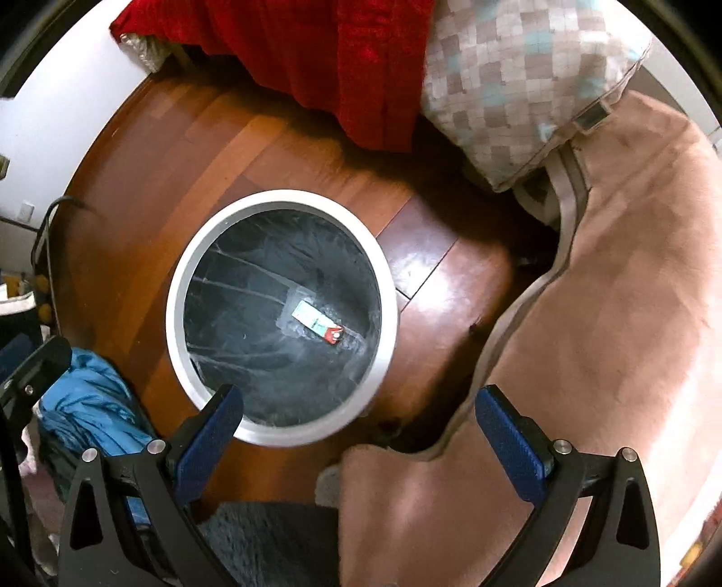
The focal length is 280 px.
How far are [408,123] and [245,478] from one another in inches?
29.38

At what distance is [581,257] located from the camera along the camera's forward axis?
0.20 metres

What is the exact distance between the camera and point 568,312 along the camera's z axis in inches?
6.51

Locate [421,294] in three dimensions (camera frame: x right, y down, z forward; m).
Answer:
(0.110, -0.021, 0.485)

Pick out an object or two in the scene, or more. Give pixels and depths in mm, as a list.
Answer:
- bin (180, 289): 256 mm

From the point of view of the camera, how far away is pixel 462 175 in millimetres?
490

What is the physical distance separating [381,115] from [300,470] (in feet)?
2.14

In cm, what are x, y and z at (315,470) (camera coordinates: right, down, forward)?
(-8.7, 32.4, 47.9)

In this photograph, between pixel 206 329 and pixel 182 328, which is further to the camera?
pixel 206 329

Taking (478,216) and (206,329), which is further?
(478,216)

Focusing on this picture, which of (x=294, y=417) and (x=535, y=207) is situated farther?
(x=535, y=207)

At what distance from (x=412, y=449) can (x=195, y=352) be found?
40.5cm

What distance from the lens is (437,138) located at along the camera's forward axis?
1.638 feet

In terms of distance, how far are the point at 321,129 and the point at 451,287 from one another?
17.53 inches

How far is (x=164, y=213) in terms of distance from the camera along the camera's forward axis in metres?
0.57

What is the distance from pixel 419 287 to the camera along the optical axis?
1.596 ft

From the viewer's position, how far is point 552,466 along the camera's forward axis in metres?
0.05

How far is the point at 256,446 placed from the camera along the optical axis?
49.4 cm
